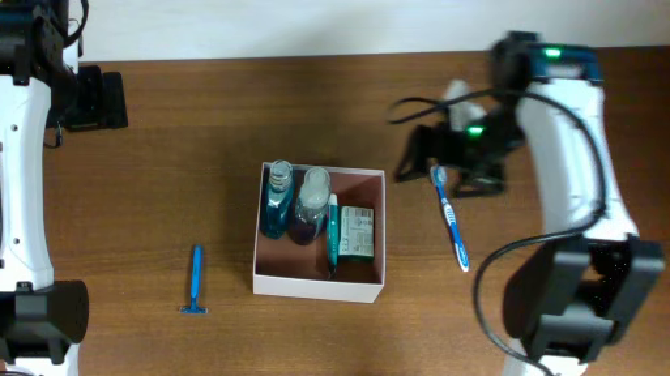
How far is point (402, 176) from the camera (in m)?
0.807
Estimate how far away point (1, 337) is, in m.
0.543
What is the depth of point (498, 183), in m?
0.769
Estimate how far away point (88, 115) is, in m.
0.663
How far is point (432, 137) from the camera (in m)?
0.773
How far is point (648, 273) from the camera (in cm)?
49.8
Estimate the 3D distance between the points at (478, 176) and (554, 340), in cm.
26.6
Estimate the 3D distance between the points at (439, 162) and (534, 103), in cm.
15.6
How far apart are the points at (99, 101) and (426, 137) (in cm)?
40.9
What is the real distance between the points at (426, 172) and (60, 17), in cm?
46.3
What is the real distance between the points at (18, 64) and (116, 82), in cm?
22.0
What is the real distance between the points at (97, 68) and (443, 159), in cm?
42.5
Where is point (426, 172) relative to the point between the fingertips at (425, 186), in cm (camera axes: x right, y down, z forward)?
-2.5, -0.9, -9.1
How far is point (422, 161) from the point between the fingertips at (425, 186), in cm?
9.6
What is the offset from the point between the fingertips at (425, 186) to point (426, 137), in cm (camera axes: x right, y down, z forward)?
-2.0, -5.6, -7.7
